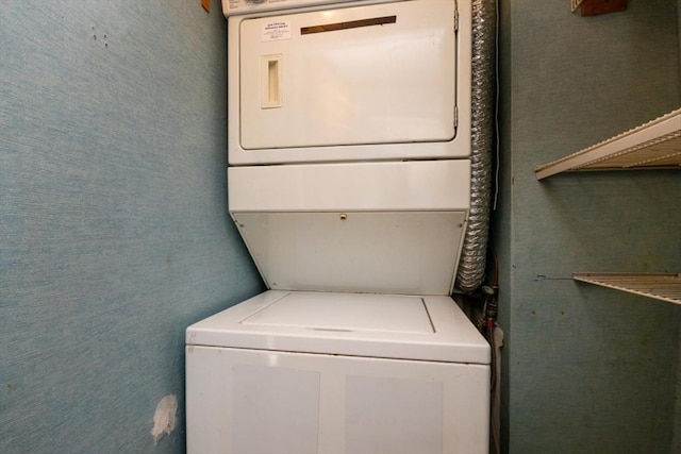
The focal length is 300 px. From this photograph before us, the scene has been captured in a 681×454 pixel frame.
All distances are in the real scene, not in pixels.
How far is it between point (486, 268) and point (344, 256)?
632 mm

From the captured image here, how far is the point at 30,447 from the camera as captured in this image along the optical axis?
55cm

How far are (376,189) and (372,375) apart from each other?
1.86 ft

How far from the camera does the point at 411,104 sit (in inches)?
38.5

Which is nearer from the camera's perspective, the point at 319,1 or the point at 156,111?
the point at 156,111

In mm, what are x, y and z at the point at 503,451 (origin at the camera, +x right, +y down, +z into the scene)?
(596, 820, 1089)

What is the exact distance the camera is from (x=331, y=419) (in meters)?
0.76

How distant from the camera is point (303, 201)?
3.46ft

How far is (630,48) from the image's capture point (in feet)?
3.13

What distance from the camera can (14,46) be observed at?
539mm

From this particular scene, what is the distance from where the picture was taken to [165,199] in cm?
87

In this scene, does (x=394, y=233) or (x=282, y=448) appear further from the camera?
(x=394, y=233)

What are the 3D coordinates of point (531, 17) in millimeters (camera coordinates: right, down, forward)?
(650, -713, 1015)

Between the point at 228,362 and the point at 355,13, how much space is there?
3.87 ft

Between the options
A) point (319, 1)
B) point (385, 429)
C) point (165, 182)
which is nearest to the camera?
point (385, 429)

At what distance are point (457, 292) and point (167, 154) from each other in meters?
1.24

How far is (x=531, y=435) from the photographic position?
101cm

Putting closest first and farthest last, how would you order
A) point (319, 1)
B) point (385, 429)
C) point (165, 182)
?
point (385, 429) → point (165, 182) → point (319, 1)

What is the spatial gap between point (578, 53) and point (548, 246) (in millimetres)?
643

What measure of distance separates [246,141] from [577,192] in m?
1.15

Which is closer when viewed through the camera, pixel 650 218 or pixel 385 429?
pixel 385 429

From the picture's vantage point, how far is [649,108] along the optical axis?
3.10ft

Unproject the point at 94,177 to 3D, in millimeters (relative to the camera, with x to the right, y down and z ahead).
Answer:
(-555, -113, 672)
